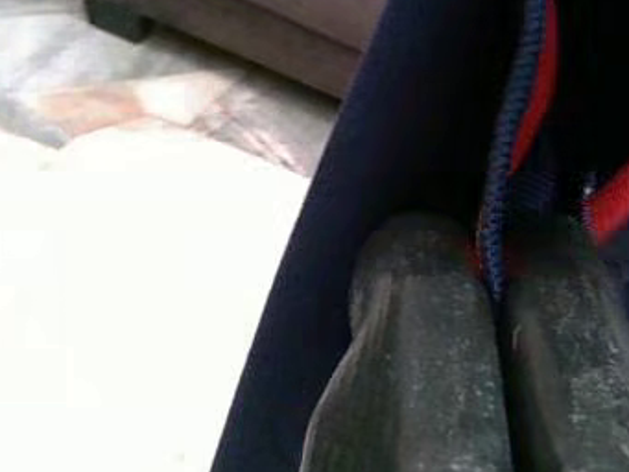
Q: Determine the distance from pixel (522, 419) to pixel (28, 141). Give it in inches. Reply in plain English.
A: The distance of pixel (522, 419) from pixel (28, 141) is about 49.6 inches.
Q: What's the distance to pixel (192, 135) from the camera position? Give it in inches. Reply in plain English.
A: The z-distance from the camera to pixel (192, 135) is 52.3 inches.
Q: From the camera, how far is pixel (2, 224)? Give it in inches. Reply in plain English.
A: The z-distance from the camera to pixel (2, 224) is 42.7 inches.
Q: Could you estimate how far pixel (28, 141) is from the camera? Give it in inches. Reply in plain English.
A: The depth at pixel (28, 141) is 48.1 inches.
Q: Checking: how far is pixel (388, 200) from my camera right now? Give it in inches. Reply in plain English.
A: Pixel (388, 200) has a depth from the camera of 4.1 inches.
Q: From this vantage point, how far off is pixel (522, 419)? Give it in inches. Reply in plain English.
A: Measured from the camera, pixel (522, 419) is 2.3 inches away.
